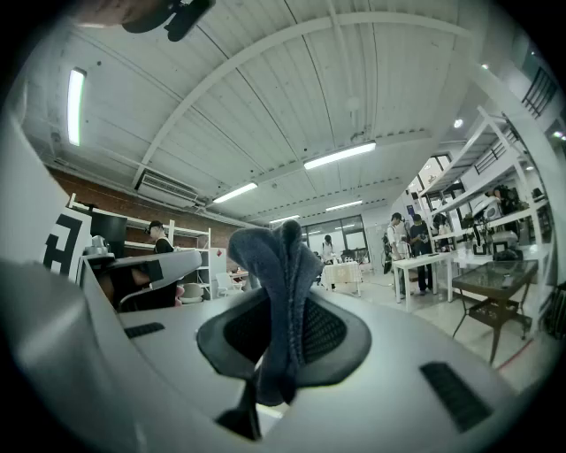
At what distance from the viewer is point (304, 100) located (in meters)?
1.320

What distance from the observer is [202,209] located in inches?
130.94

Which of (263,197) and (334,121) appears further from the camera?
(263,197)

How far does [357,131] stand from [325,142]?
1.861 feet

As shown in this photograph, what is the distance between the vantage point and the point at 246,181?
117.91 inches

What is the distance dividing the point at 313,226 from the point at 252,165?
416.2cm

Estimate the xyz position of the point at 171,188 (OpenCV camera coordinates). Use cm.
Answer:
(-250.8, -73.5, 231.7)

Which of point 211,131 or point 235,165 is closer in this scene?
point 211,131

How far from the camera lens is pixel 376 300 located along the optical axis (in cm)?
218.5

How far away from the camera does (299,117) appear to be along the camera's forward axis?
5.142 feet

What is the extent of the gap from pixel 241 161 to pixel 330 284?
3.220 meters

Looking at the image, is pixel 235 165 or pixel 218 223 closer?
pixel 235 165

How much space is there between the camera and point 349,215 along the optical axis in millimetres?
5339

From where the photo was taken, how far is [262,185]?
127.76 inches

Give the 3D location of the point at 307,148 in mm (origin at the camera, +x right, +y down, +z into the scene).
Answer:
(365, -1322, 2172)

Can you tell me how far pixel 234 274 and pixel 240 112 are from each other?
4.189 metres

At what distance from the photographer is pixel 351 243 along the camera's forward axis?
5.223 m
